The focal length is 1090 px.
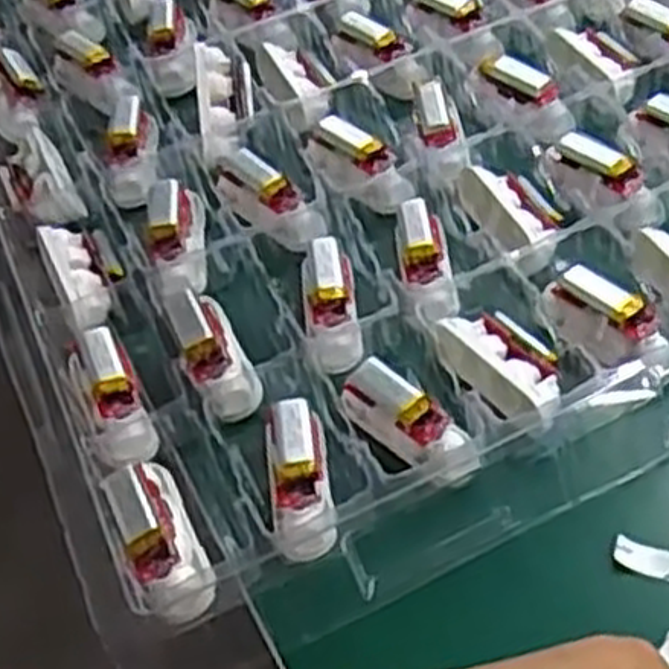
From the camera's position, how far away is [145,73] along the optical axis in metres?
0.557

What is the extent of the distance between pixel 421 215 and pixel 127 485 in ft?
0.519

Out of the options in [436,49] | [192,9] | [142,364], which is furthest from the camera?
[192,9]

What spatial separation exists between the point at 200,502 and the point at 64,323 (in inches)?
3.96

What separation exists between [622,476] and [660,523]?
2.2 centimetres

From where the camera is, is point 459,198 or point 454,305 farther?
point 459,198

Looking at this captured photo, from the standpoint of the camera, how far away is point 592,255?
0.438 m

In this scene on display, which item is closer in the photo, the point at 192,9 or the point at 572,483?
the point at 572,483

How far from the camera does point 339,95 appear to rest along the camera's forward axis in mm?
525

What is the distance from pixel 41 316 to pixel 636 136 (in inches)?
10.59

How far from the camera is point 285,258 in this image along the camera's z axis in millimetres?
488

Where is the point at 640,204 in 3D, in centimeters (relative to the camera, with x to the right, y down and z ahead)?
(12.9, -5.5, 44.7)

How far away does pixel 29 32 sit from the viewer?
0.601 meters

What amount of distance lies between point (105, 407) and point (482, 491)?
5.66 inches

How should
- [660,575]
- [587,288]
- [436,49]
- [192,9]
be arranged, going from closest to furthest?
[660,575] → [587,288] → [436,49] → [192,9]

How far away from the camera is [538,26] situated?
539mm

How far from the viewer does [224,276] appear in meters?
0.485

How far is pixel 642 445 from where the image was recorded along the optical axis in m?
0.385

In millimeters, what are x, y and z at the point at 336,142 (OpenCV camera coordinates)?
(1, -88, 498)

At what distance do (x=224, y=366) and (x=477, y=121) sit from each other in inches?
7.09

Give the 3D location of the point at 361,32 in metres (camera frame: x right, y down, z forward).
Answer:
(0.014, -0.154, 0.555)

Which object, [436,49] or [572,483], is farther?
[436,49]

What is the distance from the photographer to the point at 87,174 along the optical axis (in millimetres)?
510
